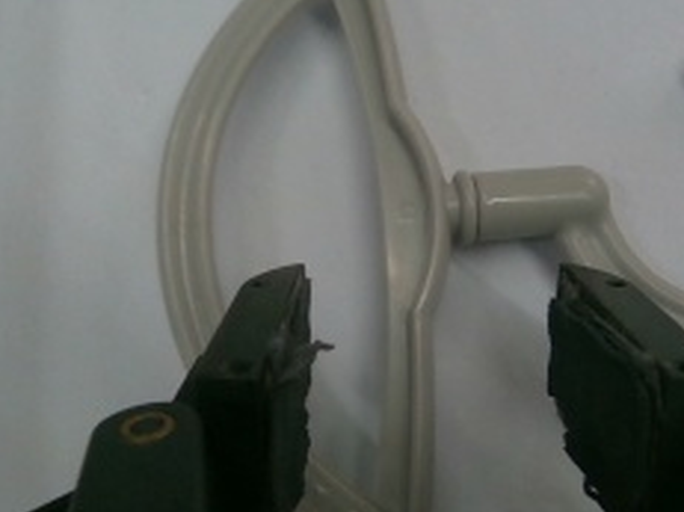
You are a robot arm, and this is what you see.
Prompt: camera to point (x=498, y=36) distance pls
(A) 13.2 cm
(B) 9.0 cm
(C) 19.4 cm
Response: A

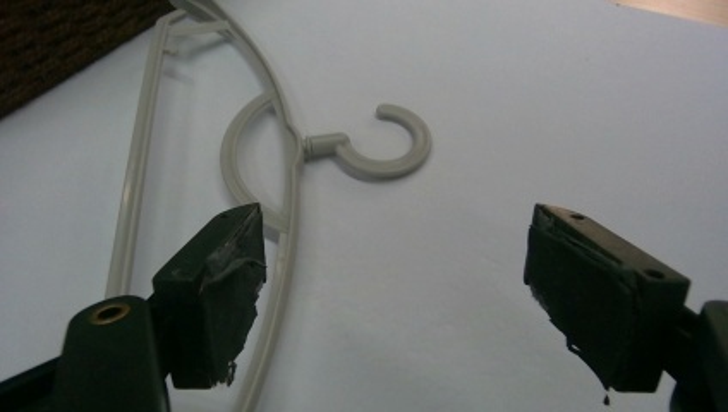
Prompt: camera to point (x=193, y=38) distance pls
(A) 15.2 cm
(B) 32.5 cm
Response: B

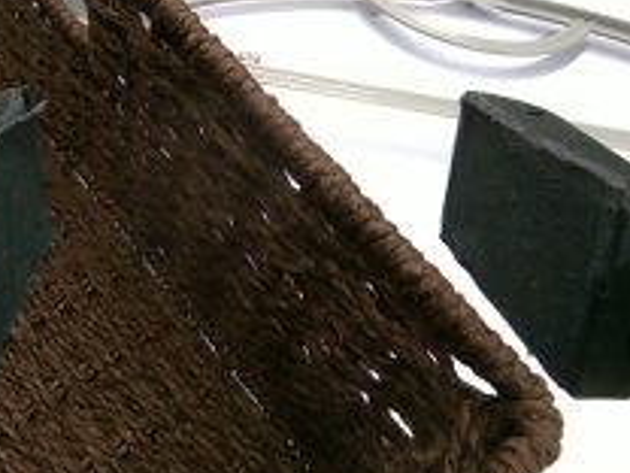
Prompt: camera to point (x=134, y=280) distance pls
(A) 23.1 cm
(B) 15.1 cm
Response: A

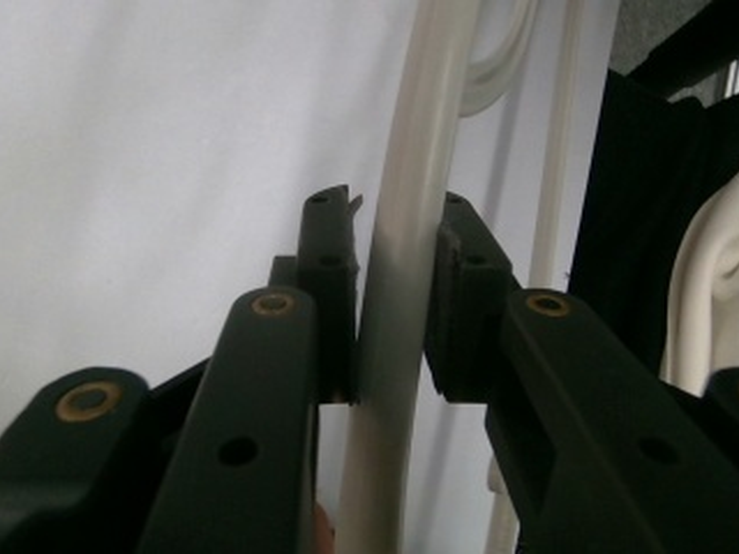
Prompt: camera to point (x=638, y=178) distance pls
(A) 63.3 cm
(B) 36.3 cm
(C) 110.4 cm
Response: B

